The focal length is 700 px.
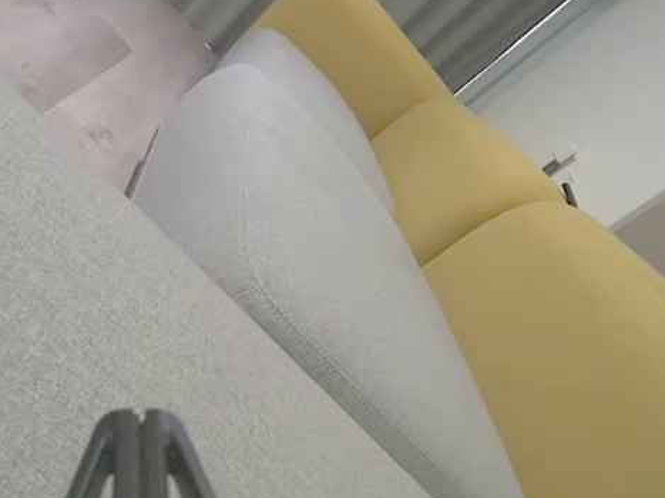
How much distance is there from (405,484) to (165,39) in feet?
8.913

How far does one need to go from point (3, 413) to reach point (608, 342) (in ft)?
3.723

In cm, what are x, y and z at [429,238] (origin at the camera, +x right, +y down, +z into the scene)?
(23.2, -2.0, 191.1)

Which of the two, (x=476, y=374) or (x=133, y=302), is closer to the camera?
(x=133, y=302)

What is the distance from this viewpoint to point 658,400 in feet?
3.416

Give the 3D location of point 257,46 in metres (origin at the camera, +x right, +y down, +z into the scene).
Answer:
(-0.251, -0.647, 2.386)

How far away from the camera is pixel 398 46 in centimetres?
294.4

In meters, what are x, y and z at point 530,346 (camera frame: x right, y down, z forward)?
(0.329, 0.172, 1.302)

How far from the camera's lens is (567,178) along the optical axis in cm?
241.4

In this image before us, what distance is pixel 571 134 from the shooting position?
2.659 metres

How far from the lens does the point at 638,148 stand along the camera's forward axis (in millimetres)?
2291

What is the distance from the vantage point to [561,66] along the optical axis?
126.80 inches

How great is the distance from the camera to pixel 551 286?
4.647ft

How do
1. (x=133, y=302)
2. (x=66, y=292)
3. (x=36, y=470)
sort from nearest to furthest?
(x=36, y=470) → (x=66, y=292) → (x=133, y=302)

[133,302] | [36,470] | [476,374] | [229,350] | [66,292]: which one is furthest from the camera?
[476,374]

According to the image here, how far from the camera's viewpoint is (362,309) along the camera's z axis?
78.3cm

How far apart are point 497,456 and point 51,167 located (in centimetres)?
73.6

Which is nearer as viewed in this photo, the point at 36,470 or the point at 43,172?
the point at 36,470

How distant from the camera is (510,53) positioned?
379.4 centimetres

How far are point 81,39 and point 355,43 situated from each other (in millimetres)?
1246

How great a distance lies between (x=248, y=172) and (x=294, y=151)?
217 millimetres

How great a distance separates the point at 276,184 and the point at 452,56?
3085 mm

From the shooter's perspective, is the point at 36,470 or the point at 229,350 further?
the point at 229,350
